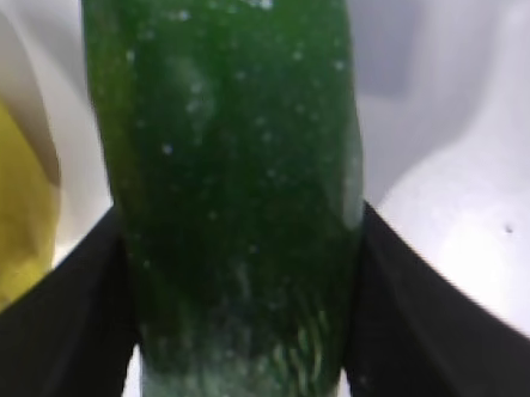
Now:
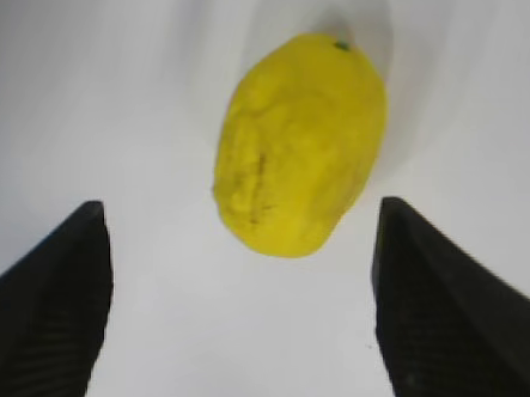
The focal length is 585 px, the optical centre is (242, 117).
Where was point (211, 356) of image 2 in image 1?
out of view
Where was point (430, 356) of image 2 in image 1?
on the gripper
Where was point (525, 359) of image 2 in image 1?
on the gripper
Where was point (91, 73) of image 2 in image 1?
out of view
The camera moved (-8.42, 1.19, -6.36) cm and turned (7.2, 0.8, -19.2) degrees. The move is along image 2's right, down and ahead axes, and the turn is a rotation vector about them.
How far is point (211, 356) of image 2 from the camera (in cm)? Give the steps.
In image 1: out of view, so can't triangulate
Depth ~ 24.4 cm
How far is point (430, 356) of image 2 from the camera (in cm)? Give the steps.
In image 1: it moves with the camera, so can't triangulate
Depth ~ 9.2 cm
